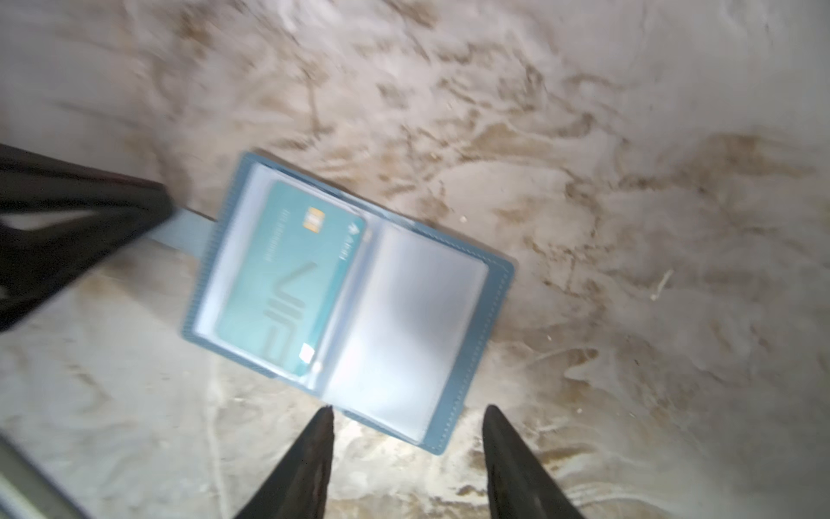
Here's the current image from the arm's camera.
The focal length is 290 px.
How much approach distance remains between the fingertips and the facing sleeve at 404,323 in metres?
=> It's 0.060 metres.
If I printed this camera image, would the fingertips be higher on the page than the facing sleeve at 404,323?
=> No.
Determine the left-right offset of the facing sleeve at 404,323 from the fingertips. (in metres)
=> 0.003 metres to the left, more or less.
